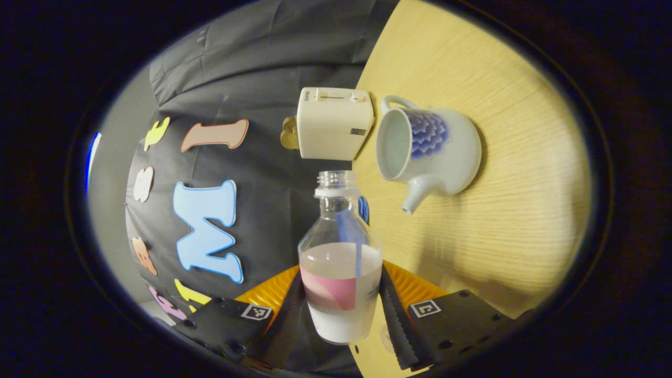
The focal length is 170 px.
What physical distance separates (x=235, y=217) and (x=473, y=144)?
58.2 centimetres

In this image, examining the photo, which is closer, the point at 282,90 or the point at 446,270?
the point at 446,270

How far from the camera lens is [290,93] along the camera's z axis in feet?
1.730

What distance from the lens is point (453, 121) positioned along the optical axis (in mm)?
88

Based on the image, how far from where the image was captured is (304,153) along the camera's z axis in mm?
442

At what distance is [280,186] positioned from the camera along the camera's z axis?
0.502m

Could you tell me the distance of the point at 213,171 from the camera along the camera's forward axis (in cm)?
47.1

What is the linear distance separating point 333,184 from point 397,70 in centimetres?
24.2

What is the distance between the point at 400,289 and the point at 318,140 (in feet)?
1.201

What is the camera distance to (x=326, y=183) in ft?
0.351

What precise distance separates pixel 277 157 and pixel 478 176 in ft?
1.731

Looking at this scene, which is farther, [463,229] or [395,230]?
[395,230]

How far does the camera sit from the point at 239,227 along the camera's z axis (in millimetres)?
460

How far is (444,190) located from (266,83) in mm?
722

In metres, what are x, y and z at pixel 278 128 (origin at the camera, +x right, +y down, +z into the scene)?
(-0.205, -0.252, 0.529)

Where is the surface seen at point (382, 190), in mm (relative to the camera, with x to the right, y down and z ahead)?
(90, -2, 320)

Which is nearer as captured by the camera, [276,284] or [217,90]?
[276,284]

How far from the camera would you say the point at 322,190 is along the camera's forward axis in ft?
0.349

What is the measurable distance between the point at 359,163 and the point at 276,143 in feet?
0.942

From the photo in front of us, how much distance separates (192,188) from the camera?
0.447 m

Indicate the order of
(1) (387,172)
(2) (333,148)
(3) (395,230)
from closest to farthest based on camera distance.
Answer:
1. (1) (387,172)
2. (3) (395,230)
3. (2) (333,148)

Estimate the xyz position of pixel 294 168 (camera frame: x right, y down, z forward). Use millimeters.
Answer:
(-133, -86, 518)

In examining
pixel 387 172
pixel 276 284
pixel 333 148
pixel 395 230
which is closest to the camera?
pixel 276 284
